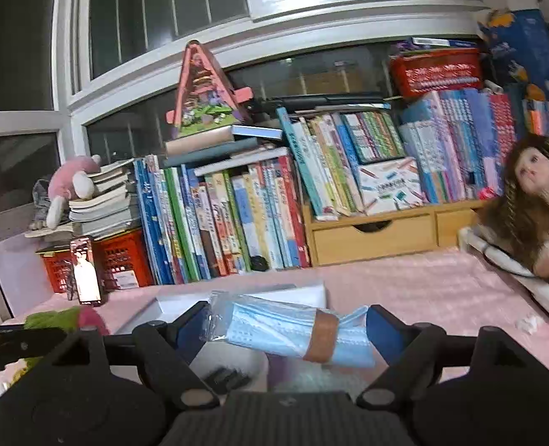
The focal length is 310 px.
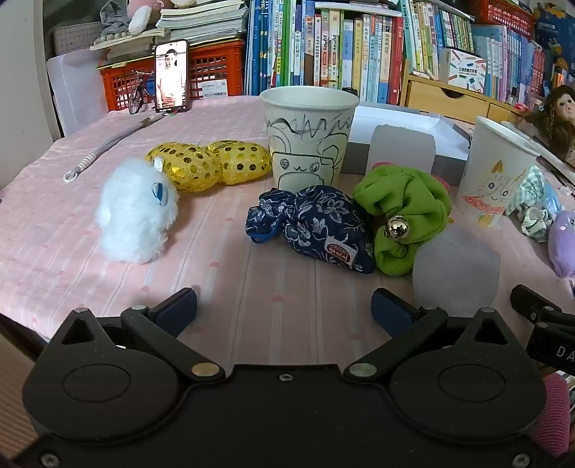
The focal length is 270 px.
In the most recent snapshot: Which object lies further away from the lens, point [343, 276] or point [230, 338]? point [343, 276]
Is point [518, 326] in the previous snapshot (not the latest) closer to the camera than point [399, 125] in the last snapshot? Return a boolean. true
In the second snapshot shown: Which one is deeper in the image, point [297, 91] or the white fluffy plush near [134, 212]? point [297, 91]
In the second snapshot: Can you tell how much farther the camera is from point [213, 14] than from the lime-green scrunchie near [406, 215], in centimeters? about 27.1 centimetres
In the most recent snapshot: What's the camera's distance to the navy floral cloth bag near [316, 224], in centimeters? about 16.3 centimetres
